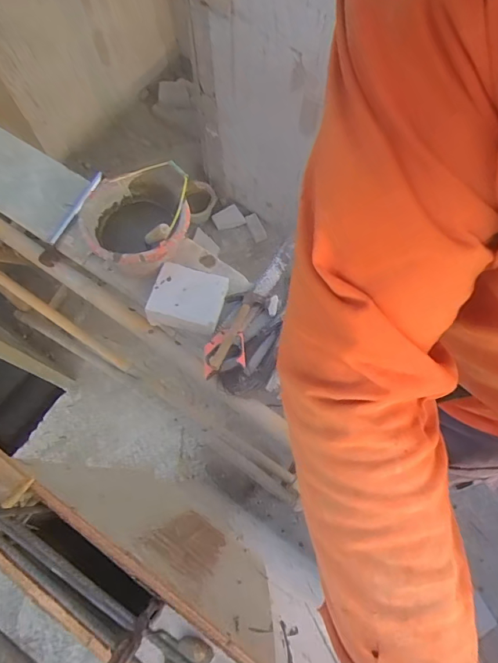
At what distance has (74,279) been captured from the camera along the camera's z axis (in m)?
1.361

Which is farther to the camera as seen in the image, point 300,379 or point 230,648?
point 230,648

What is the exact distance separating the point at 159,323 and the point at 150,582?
0.846m

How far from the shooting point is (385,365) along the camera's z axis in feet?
0.664

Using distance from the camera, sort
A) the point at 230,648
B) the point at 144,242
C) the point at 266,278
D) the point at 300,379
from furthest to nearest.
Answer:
the point at 266,278
the point at 144,242
the point at 230,648
the point at 300,379

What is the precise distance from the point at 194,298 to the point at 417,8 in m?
1.139

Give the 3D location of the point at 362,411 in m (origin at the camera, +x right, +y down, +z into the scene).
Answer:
(0.055, 0.039, 0.210)

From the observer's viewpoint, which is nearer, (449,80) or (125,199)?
(449,80)

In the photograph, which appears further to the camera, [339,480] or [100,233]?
[100,233]

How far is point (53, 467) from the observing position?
2.107ft

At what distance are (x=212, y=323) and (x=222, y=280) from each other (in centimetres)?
14.2

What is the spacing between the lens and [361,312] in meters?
0.189

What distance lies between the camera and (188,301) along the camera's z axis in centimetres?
124.8

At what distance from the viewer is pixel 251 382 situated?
1.204 metres

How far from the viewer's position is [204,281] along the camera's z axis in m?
1.269

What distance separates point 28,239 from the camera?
1417mm

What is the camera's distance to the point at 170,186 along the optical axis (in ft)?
4.382

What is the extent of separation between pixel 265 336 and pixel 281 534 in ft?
5.465

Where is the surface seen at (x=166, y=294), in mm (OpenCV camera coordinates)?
(-237, -107, 1239)

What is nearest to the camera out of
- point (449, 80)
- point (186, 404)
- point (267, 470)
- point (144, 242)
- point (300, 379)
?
point (449, 80)

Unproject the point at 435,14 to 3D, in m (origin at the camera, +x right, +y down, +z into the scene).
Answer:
(0.056, -0.096, 0.131)

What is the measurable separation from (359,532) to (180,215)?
42.14 inches

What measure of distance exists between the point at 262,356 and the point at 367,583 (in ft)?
3.351
